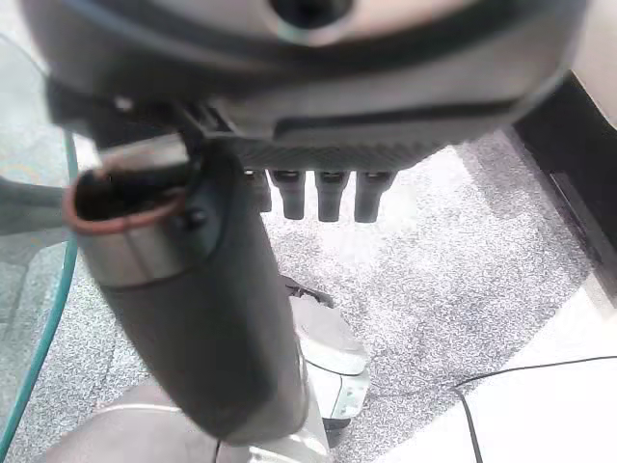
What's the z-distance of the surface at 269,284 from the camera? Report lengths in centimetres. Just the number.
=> 6.5
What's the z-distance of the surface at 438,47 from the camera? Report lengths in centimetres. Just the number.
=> 4.4
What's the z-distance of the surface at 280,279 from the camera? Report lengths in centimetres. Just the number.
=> 7.1
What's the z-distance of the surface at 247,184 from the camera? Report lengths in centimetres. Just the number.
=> 6.1
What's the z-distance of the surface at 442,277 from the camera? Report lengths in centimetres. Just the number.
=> 60.6
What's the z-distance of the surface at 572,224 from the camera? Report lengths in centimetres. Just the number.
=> 62.6
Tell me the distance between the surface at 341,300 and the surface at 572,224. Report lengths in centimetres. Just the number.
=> 52.7
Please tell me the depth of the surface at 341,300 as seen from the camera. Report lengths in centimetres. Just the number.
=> 59.0
